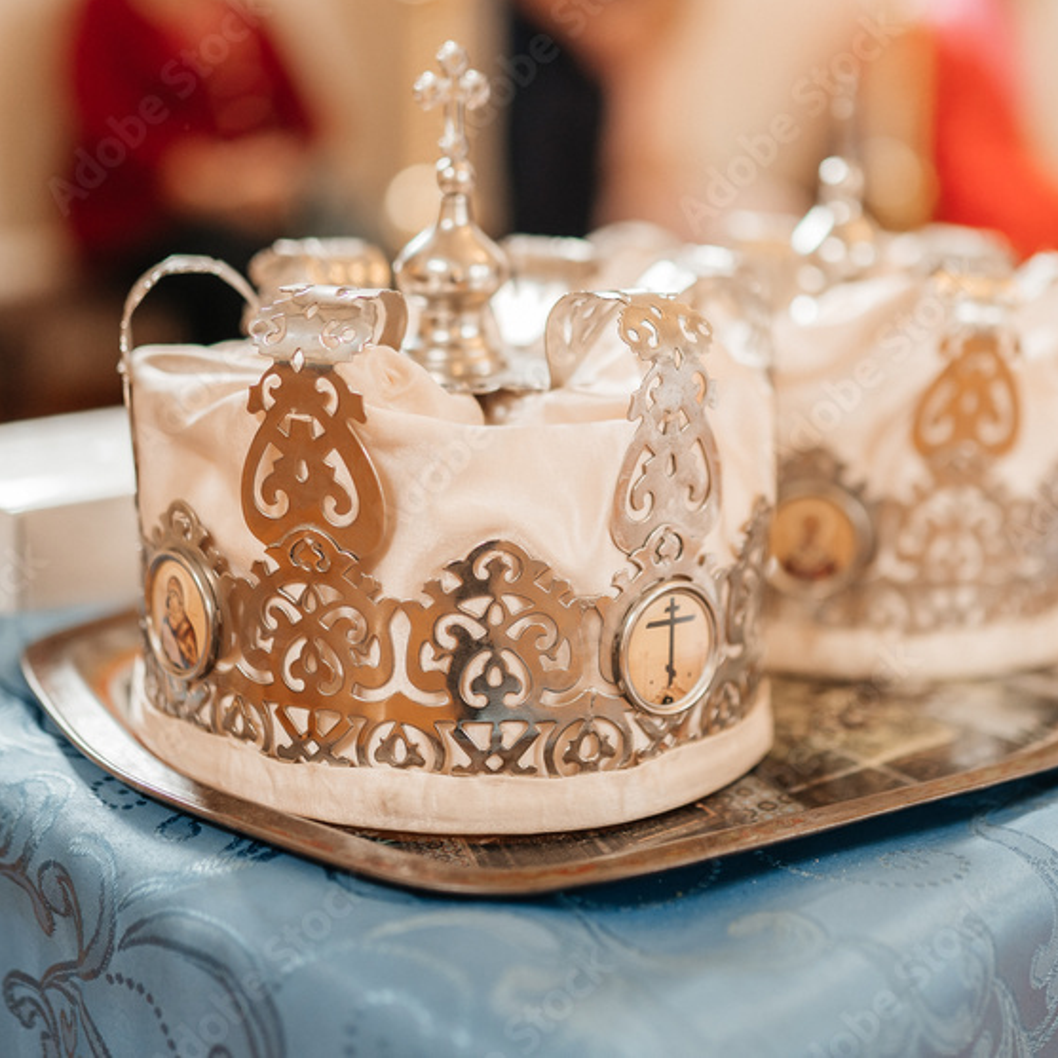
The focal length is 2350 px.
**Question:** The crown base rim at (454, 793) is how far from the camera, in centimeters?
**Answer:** 72.9 cm

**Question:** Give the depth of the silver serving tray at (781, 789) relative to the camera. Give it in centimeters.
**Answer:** 77.4 cm

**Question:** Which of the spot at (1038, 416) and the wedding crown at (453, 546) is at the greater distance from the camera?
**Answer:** the spot at (1038, 416)

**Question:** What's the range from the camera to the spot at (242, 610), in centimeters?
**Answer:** 74.1 cm

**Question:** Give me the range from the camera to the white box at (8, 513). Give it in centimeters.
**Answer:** 91.4 cm

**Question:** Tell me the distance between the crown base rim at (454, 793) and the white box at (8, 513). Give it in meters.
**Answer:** 0.277 m

